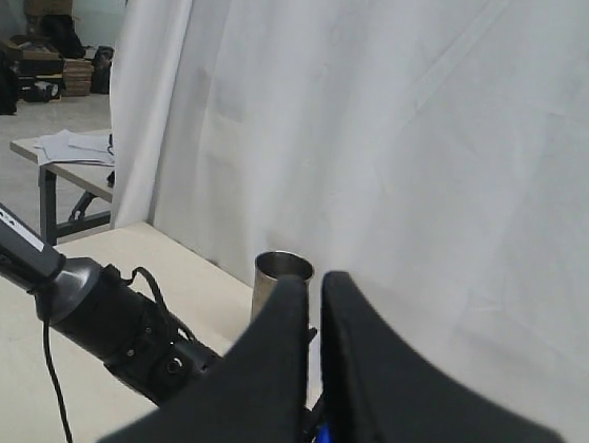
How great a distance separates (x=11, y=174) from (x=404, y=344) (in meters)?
3.482

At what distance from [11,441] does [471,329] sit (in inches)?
23.20

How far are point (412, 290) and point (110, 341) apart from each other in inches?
19.06

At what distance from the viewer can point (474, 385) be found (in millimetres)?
764

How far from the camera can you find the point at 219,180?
0.962 meters

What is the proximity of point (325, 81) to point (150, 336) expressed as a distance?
0.492 m

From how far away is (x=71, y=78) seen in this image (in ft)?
16.163

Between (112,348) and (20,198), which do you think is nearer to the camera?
(112,348)

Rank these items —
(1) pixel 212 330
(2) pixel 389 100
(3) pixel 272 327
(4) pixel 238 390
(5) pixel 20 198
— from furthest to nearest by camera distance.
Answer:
(5) pixel 20 198
(1) pixel 212 330
(2) pixel 389 100
(3) pixel 272 327
(4) pixel 238 390

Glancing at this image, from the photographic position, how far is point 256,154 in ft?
2.936

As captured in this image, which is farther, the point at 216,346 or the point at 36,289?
the point at 216,346

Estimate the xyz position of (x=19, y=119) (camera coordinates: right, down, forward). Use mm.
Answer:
(-2140, -794, 4034)

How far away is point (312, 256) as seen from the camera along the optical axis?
2.906 feet

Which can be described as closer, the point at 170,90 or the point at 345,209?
the point at 345,209

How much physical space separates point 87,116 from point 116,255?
3903 mm

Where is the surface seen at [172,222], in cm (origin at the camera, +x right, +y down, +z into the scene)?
(-25.5, 0.1, 108.5)

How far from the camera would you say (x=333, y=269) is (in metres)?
0.865

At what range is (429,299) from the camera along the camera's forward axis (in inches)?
30.47

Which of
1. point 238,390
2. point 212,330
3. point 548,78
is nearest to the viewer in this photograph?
point 238,390

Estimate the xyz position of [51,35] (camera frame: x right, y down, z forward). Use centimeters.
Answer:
(-233.8, -178.9, 493.2)

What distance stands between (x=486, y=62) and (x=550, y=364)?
0.396 meters

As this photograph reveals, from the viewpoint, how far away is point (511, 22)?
24.56 inches

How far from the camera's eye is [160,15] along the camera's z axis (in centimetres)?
89.7
